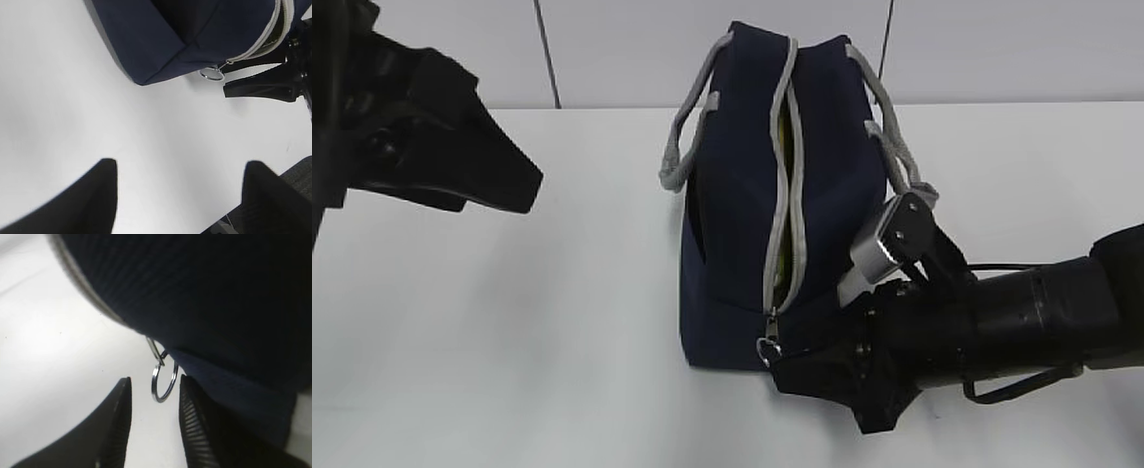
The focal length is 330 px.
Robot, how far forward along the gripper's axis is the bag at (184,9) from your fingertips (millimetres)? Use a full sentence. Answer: The forward offset of the bag at (184,9) from the gripper's fingertips along the gripper's pointing direction is 154 millimetres.
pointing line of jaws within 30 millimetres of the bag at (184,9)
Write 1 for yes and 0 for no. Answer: 0
